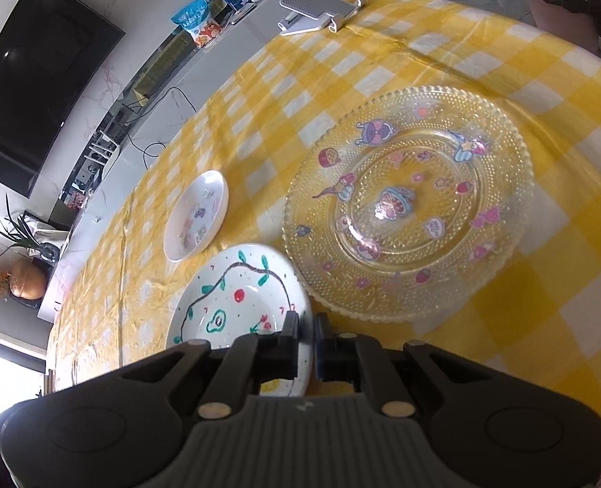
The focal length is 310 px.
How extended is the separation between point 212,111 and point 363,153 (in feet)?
1.033

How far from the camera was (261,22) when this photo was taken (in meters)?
1.159

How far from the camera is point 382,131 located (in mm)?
191

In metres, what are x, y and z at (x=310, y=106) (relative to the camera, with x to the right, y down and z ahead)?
(0.009, -0.124, 0.266)

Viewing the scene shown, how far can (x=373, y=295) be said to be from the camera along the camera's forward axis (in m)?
0.154

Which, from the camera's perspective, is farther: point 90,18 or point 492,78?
point 90,18

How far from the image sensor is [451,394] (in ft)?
0.186

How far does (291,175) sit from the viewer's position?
0.240 m

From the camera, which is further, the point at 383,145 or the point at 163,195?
the point at 163,195

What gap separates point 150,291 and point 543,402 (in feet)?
1.139

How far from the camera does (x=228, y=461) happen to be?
0.042m

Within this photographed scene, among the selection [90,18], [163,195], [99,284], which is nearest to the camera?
[163,195]

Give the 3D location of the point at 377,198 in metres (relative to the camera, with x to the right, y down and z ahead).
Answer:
(0.045, -0.027, 0.177)

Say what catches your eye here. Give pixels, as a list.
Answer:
- glass plate (408, 202)

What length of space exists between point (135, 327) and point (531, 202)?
36.9 centimetres

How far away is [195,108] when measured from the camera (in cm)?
135.5

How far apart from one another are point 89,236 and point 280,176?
1.882m

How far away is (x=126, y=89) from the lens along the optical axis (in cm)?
137.2
